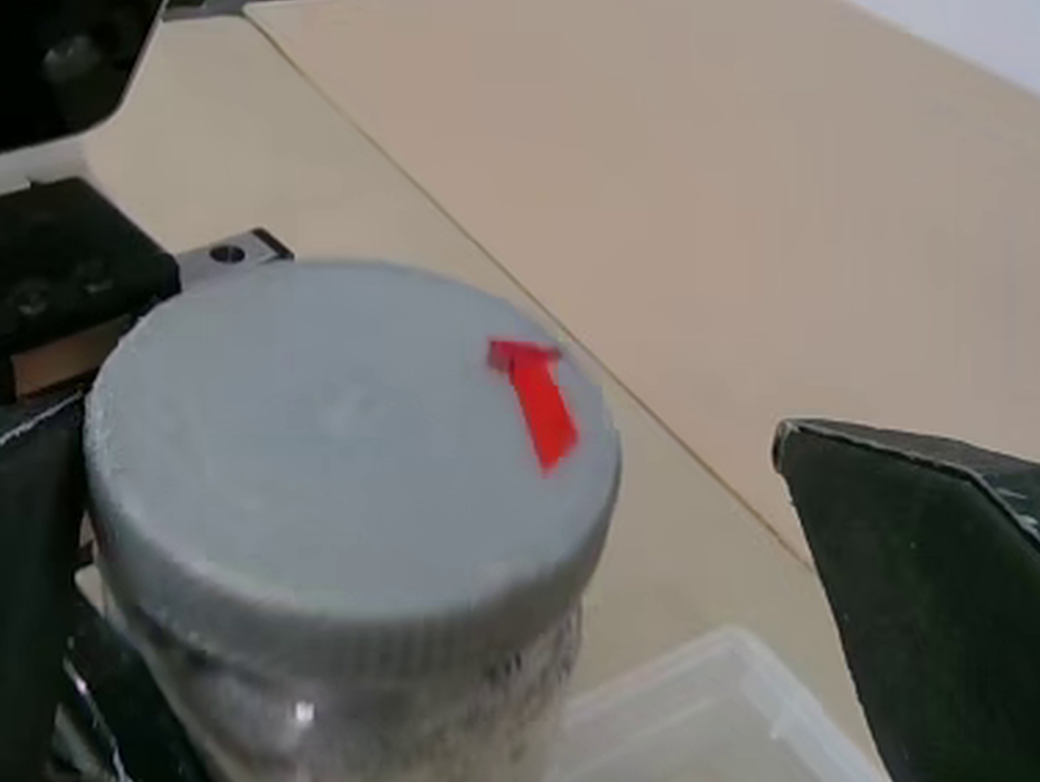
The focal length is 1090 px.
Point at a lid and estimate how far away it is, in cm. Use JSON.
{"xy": [540, 403], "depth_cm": 10.0}
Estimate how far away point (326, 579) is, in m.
0.08
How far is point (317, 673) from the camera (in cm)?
8.5
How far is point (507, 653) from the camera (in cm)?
8.9
